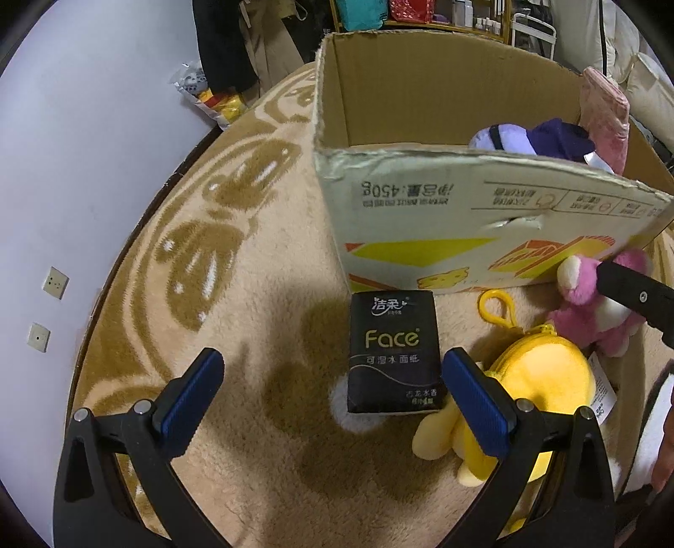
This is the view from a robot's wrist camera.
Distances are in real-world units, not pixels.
> Say how far the point at column 311, row 106 is from the point at column 419, row 405.
about 32 centimetres
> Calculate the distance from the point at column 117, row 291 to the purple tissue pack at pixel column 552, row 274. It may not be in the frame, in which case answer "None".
None
> For this image, determine the depth of the point at column 209, row 319.
about 16 centimetres
> Measure the cardboard box at pixel column 421, row 215 to the point at column 395, row 294, straight line. It may not be in the frame, in which case answer "None".
about 7 centimetres
> Who is nearer to the camera, the black tissue pack or the point at column 229, row 83? It may not be in the frame, in which case answer "None".
the black tissue pack
